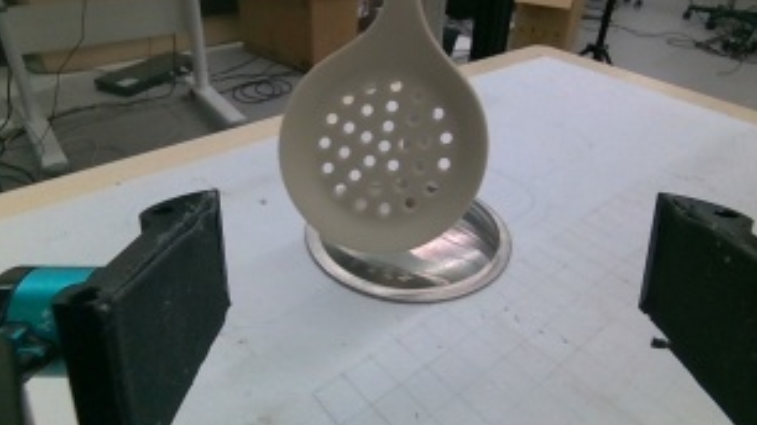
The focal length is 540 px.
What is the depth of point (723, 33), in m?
3.39
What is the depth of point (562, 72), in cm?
72.1
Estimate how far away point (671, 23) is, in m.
3.68
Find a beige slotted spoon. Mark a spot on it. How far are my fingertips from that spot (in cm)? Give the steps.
Where the fingertips would meet: at (430, 224), depth ≈ 11.2 cm
Beige slotted spoon: at (382, 134), depth ≈ 27.2 cm
Ahead = object depth - fingertip depth = 27.2 - 11.2 = 16.0 cm
Right of the fingertips ≈ -0.9 cm
Down from the fingertips ≈ -3.6 cm
Straight-line distance = √(ahead² + right² + down²) = √(16.0² + (-0.9)² + (-3.6)²) = 16.4 cm
